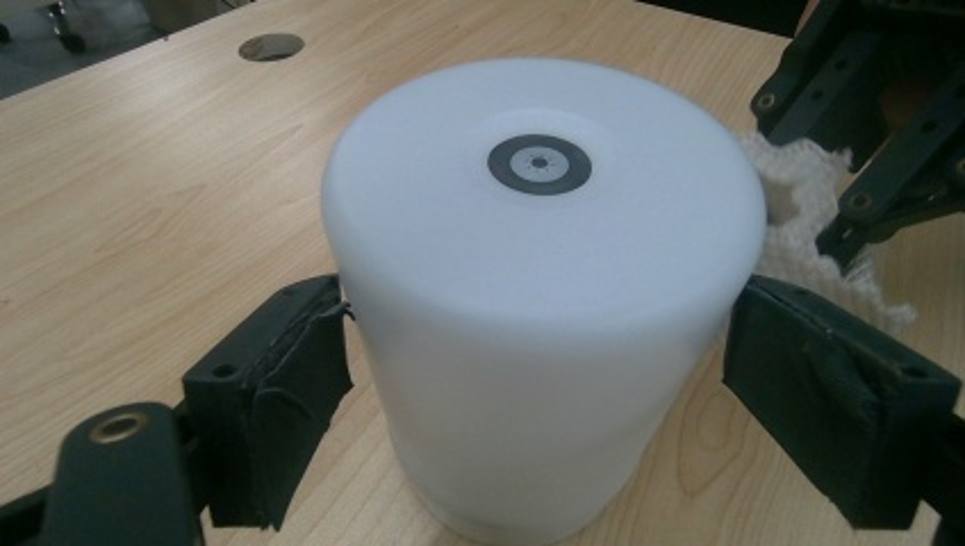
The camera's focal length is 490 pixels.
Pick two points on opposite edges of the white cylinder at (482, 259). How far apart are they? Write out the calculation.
Physical span ≈ 6.7 cm
Edges: (328, 165), (683, 382)
Apparent span = √((683 - 328)² + (382 - 165)²) = 416 px
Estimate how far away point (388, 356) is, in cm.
8.1
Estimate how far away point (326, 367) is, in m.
0.09
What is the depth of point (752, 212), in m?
0.07
